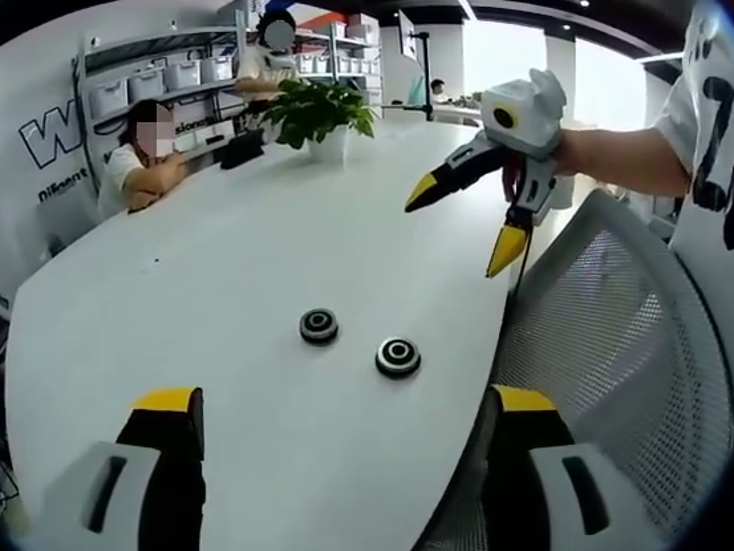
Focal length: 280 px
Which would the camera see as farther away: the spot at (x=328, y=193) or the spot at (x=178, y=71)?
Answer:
the spot at (x=178, y=71)
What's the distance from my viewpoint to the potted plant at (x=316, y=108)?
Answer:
roughly 734 mm
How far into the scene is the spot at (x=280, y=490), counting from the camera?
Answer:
roughly 172 mm
